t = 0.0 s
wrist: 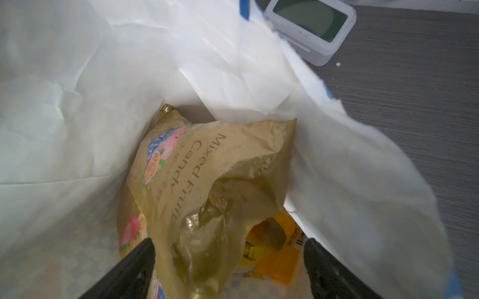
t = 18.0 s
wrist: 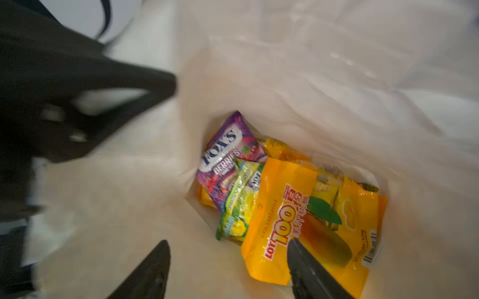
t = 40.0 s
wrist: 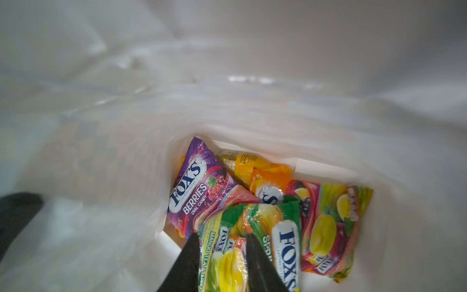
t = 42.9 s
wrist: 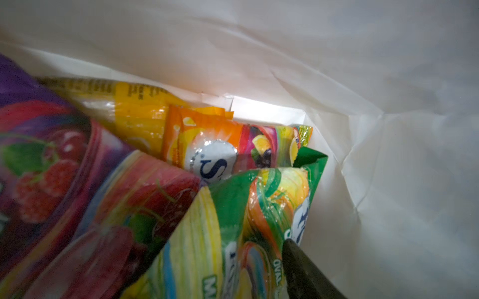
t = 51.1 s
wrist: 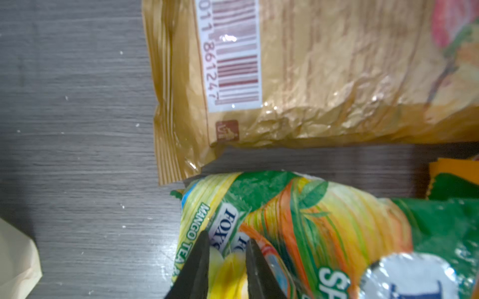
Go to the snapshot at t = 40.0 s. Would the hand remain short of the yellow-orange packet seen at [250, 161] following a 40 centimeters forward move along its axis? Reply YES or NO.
NO
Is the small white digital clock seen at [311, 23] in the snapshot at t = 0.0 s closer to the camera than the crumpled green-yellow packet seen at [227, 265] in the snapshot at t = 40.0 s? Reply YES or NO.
NO
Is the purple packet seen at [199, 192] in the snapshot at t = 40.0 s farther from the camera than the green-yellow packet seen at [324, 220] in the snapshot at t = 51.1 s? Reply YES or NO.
YES
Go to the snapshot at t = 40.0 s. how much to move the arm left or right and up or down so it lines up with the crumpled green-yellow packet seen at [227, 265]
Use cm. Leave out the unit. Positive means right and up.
[1, -11]
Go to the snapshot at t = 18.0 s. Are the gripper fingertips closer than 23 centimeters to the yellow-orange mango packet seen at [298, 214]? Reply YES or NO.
YES
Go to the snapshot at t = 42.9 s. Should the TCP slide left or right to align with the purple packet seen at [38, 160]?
left
